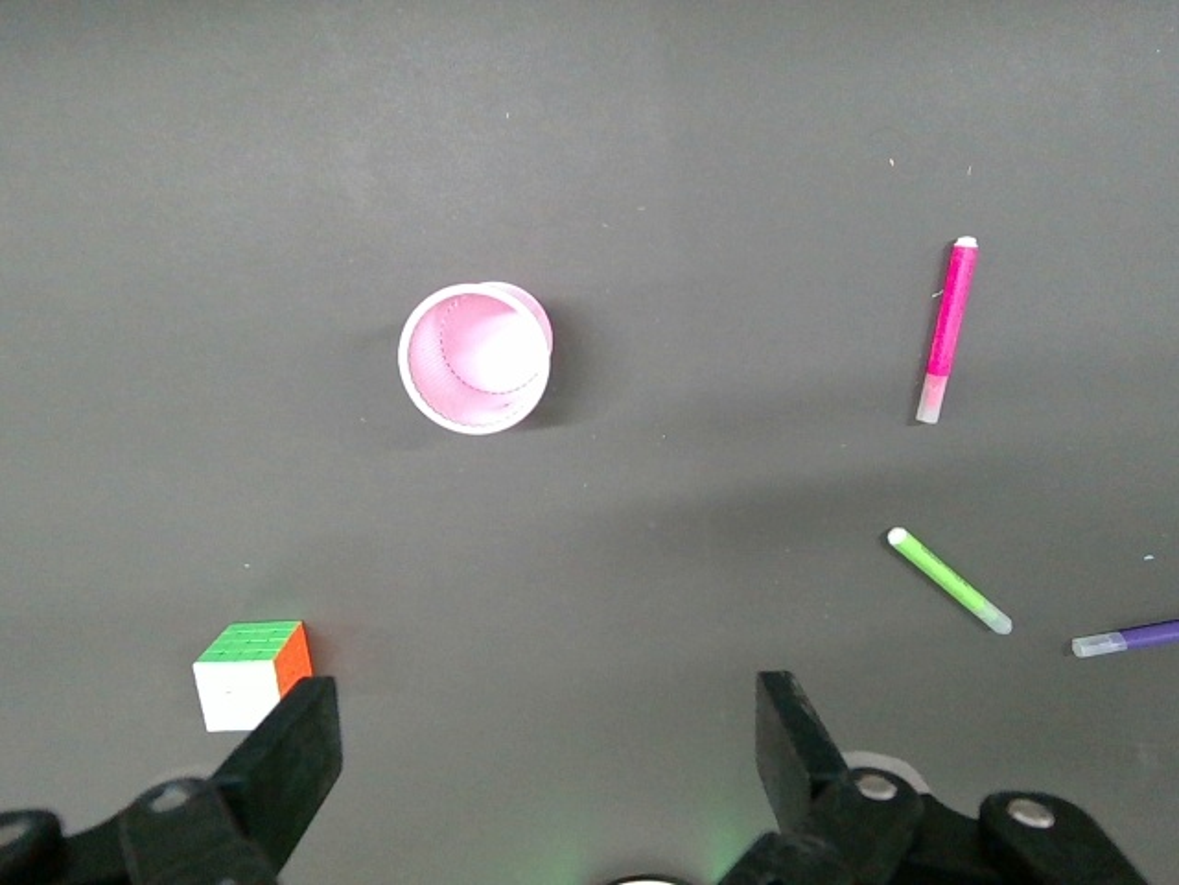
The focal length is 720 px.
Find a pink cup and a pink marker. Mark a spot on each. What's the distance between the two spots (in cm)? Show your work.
Pink cup: pixel (474, 360), depth ≈ 52.2 cm
Pink marker: pixel (949, 330), depth ≈ 50.9 cm
Difference in the image plane ≈ 34.3 cm
Depth difference = 52.2 − 50.9 = 1.3 cm
Distance = √(difference in the image plane² + depth difference²) = √(34.3² + 1.3²) = 34.3 cm
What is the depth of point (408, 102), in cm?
47.6
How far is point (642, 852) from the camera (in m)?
0.649
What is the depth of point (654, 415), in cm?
53.5
